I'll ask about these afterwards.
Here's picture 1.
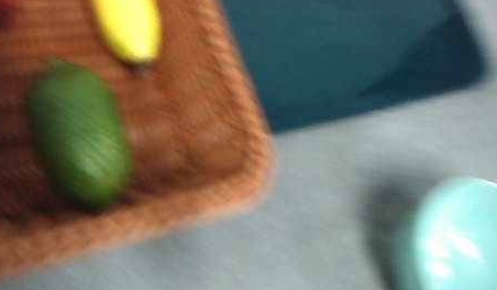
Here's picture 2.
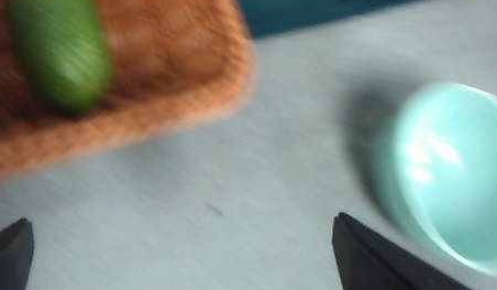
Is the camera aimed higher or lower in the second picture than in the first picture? Lower.
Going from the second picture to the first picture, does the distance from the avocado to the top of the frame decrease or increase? Increase.
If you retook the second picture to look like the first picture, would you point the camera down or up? Up.
